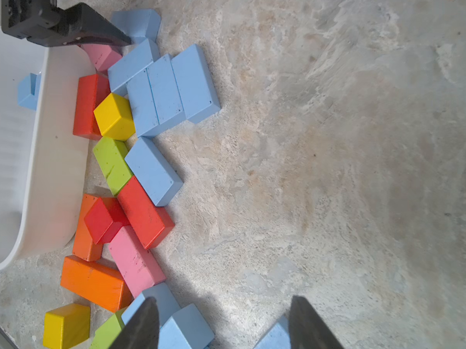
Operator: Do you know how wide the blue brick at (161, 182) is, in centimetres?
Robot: 3.3 cm, roughly.
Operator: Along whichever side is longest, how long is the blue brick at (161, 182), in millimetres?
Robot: Best guess, 65 mm.
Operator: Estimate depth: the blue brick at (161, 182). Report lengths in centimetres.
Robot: Estimated at 23.5 cm.
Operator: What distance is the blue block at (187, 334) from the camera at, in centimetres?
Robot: Around 19.3 cm.
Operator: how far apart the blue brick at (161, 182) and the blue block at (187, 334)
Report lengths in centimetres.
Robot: Somewhere around 11.4 cm.
